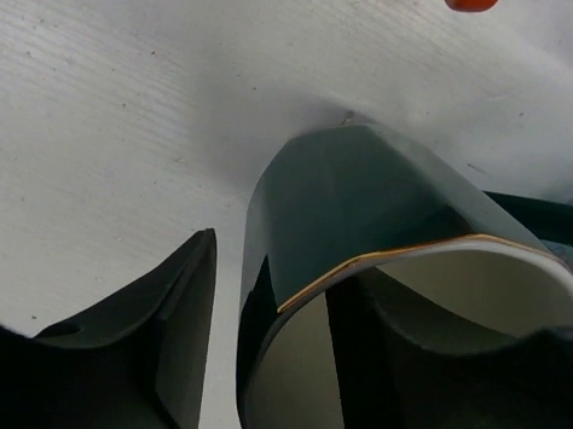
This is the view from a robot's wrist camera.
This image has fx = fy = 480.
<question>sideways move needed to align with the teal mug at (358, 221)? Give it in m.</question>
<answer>0.021 metres right</answer>
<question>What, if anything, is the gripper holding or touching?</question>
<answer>The gripper has its fingers on either side of the wall of a dark green mug, although firm contact is not clearly visible.</answer>
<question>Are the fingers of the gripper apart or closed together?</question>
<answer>They are apart.</answer>
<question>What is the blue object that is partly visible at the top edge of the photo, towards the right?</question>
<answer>The object there is red-orange, not blue.</answer>
